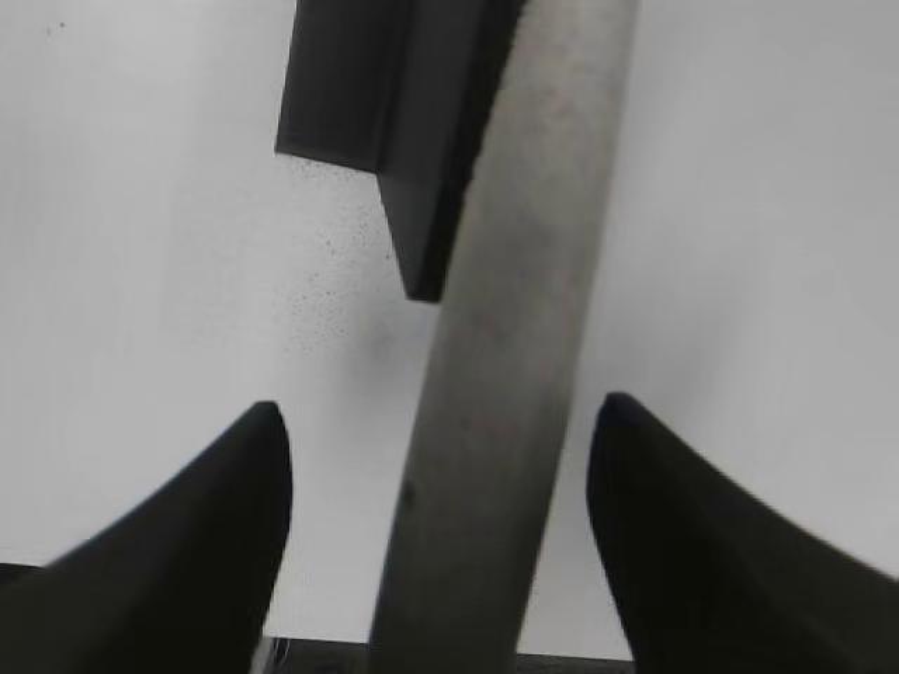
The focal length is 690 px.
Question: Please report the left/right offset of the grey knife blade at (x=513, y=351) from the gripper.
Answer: Right by 0.3 inches

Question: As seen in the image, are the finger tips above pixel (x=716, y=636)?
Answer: Yes

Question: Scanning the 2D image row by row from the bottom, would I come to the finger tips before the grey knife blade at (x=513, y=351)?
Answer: Yes

